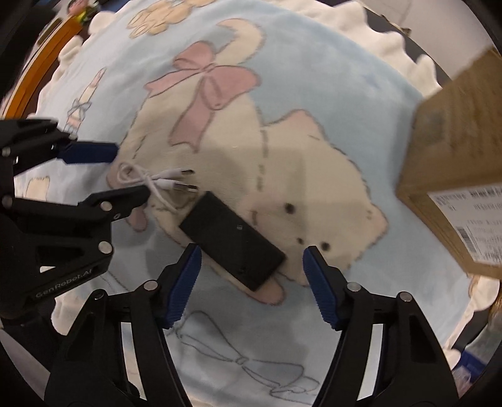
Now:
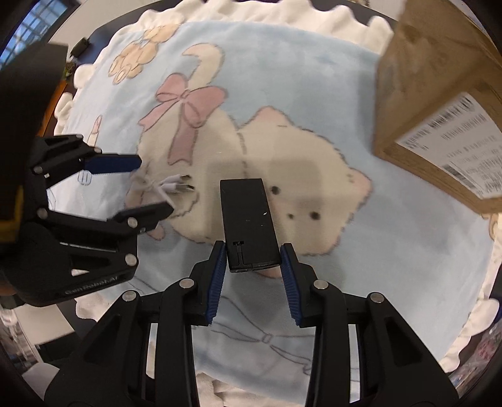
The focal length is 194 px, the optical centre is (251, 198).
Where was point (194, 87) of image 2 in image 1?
[222, 63]
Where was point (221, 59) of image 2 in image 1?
[260, 41]
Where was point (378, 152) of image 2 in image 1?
[402, 195]
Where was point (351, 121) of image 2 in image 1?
[383, 154]
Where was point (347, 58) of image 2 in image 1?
[391, 86]
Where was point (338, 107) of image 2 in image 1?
[374, 135]
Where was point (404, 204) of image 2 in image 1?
[409, 251]
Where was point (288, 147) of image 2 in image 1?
[314, 163]
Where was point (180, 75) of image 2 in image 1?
[209, 46]
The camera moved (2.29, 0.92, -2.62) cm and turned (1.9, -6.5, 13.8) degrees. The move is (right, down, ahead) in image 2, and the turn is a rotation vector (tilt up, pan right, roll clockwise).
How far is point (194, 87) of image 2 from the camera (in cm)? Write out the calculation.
Match in image 1: (222, 63)
Lens distortion: too large to triangulate
Depth by eye: about 17.2 cm
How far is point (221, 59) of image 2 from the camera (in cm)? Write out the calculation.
Match in image 1: (260, 41)
Lens distortion: too large to triangulate
Depth by eye: about 17.0 cm
